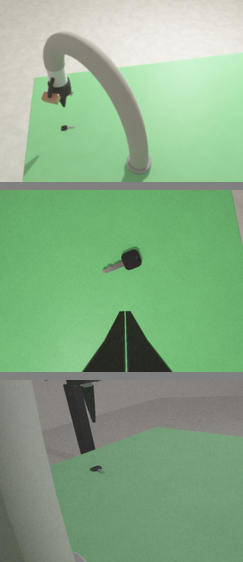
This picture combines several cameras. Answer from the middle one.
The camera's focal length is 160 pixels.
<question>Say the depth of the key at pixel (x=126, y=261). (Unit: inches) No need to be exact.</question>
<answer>Roughly 8in.</answer>
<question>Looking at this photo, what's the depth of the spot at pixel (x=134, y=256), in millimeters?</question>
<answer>213mm or so.</answer>
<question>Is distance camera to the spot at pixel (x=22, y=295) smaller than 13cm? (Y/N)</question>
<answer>N</answer>
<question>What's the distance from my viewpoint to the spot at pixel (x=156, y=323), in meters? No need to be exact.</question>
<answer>Close to 0.25m.</answer>
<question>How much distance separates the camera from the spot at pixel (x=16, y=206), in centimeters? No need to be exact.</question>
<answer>Somewhere near 20cm.</answer>
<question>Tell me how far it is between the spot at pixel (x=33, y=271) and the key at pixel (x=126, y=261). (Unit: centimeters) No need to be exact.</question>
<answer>~13cm</answer>
